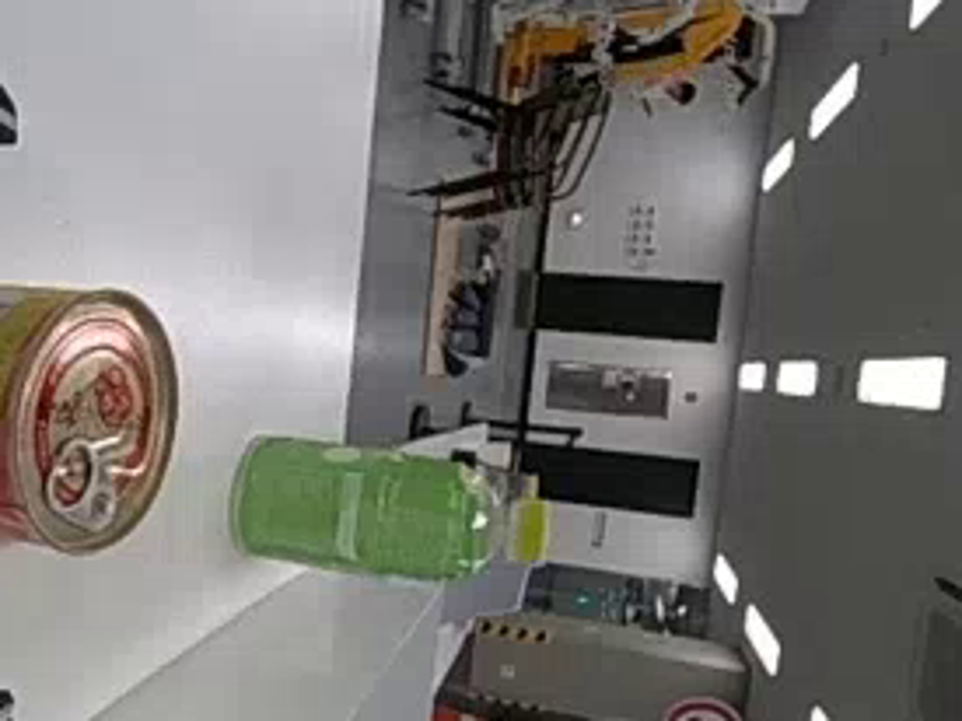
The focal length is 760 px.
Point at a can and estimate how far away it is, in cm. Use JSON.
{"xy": [47, 421], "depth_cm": 19.6}
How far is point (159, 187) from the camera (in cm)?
29.8
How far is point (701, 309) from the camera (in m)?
10.16
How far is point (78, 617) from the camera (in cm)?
27.2
